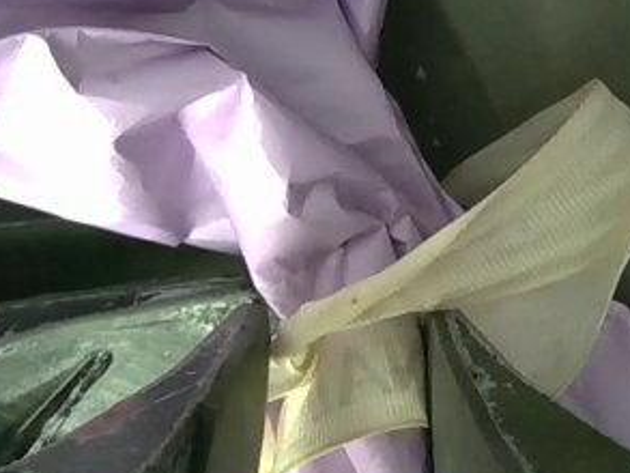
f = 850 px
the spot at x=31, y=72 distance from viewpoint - 11.6 centimetres.
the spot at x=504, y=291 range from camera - 13.7 centimetres.
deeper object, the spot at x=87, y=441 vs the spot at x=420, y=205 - The spot at x=420, y=205.
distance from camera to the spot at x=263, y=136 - 12.6 centimetres.
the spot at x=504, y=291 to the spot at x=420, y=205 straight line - 2.1 centimetres.
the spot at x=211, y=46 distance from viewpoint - 12.6 centimetres.
